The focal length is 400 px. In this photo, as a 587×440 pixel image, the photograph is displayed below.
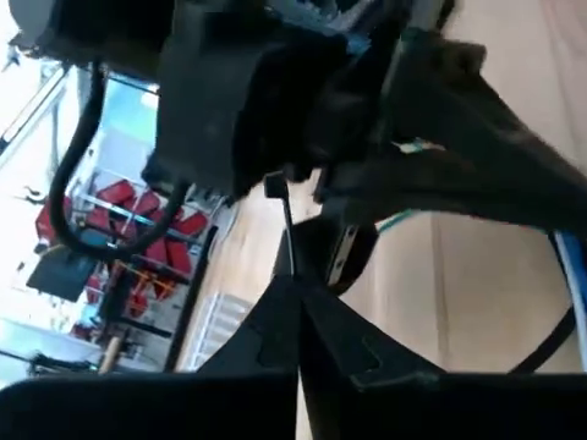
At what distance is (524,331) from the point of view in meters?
0.156

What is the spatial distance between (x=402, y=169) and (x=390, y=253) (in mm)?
115

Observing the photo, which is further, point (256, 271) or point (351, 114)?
point (256, 271)

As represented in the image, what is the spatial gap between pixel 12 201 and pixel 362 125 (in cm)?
395.1

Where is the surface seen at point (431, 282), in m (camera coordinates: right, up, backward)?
(0.072, -0.033, -0.213)

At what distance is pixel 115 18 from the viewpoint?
0.143m

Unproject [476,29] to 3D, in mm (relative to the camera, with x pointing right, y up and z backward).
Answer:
(123, 128, -275)

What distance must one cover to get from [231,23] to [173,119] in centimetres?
3.5

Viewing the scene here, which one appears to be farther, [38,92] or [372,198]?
[38,92]

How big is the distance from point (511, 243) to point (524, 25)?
0.138 m

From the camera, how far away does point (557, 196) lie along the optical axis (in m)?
0.130

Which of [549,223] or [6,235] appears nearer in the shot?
[549,223]

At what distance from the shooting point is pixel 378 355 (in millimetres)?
64

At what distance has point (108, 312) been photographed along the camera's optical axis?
9.972 feet

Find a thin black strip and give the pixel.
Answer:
[287,238]

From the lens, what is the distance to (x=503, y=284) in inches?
6.83

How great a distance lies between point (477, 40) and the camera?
0.269 metres

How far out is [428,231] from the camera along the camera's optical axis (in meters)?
0.232
